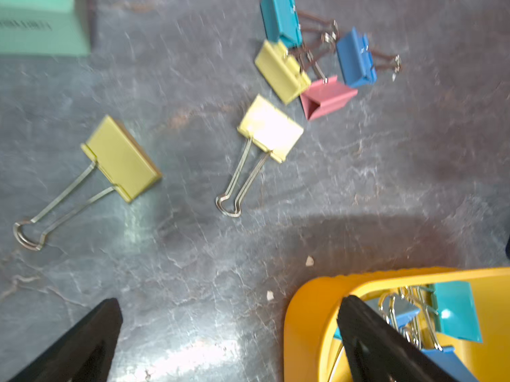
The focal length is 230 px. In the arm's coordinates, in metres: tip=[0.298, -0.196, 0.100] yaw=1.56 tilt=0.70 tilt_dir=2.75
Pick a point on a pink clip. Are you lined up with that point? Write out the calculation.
Pink clip: pixel (328, 96)
Spot straight below the gripper: (194, 265)
Error right in the image ≈ 0.124 m
Error up in the image ≈ 0.145 m
Image right, in the arm's axes = (cos(yaw), sin(yaw)) = (cos(1.56), sin(1.56)) = (0.011, 1.000)
Image up, in the arm's axes = (-sin(yaw), cos(yaw)) = (-1.000, 0.011)
Move = error right · image right + error up · image up = 0.124 · (0.011, 1.000) + 0.145 · (-1.000, 0.011) = (-0.144, 0.126) m
Goal = tip + move = (0.298, -0.196) + (-0.144, 0.126) = (0.154, -0.070) m
Length of the move = √((-0.144)² + 0.126²) = 0.191 m
Lined up (within 0.02 m)? 0.191 ≥ 0.02, so no
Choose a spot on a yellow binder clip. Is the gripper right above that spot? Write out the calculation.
Yellow binder clip: pixel (111, 148)
Spot straight below the gripper: (194, 265)
Error right in the image ≈ -0.064 m
Error up in the image ≈ 0.080 m
Image right, in the arm's axes = (cos(yaw), sin(yaw)) = (cos(1.56), sin(1.56)) = (0.011, 1.000)
Image up, in the arm's axes = (-sin(yaw), cos(yaw)) = (-1.000, 0.011)
Move = error right · image right + error up · image up = -0.064 · (0.011, 1.000) + 0.080 · (-1.000, 0.011) = (-0.081, -0.063) m
Goal = tip + move = (0.298, -0.196) + (-0.081, -0.063) = (0.217, -0.259) m
Length of the move = √((-0.081)² + (-0.063)²) = 0.103 m
Lined up (within 0.02 m)? 0.103 ≥ 0.02, so no
